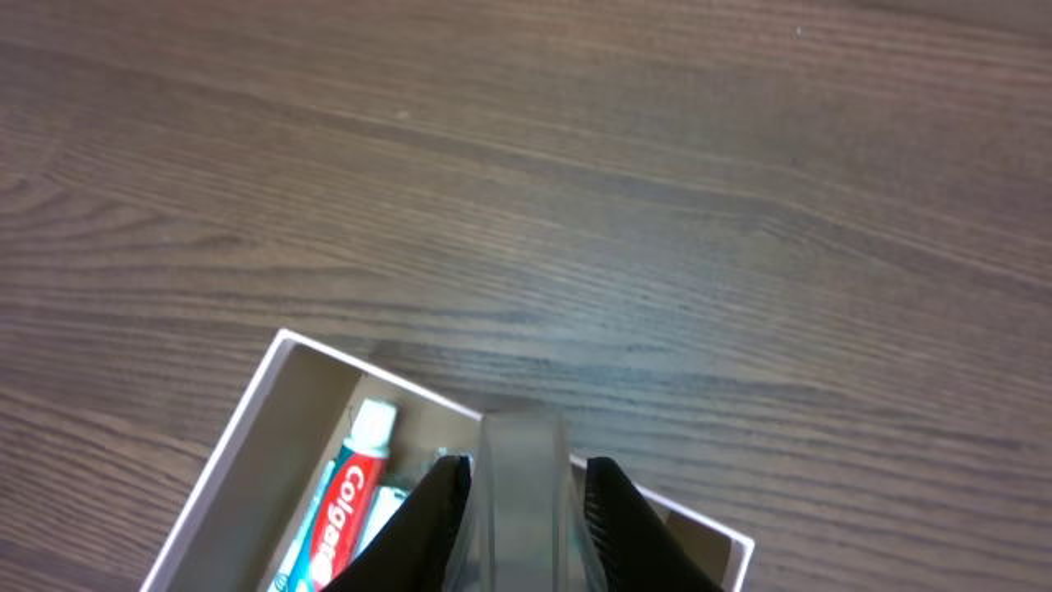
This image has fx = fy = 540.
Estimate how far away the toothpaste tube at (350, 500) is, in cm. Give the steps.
Physical size ≈ 2.0 cm
Opposite edges: (325, 491), (368, 507)
Apparent size = sqrt((368 - 325)^2 + (507 - 491)^2) = 46 px
Depth = focal length * physical size / apparent size = 540 * 2.0 / 46 = 23.5 cm
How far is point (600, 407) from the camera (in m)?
0.290
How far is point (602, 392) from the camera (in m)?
0.292
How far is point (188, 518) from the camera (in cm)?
18.6
